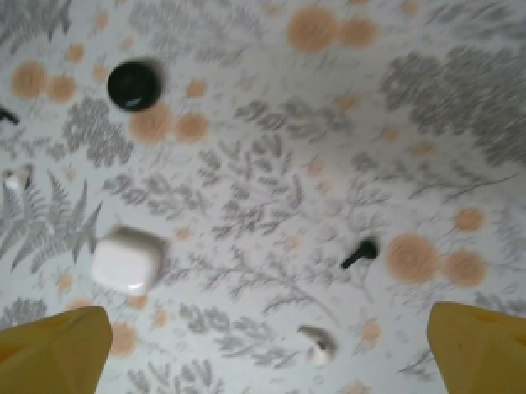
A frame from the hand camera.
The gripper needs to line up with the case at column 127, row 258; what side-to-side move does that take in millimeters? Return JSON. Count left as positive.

{"left_mm": 120}

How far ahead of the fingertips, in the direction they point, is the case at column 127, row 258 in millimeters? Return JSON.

{"value_mm": 160}

